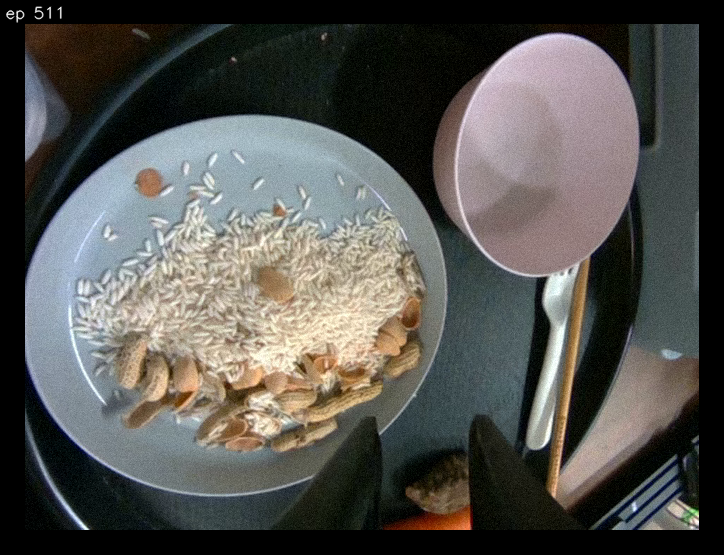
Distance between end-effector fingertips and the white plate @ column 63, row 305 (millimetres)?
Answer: 176 millimetres
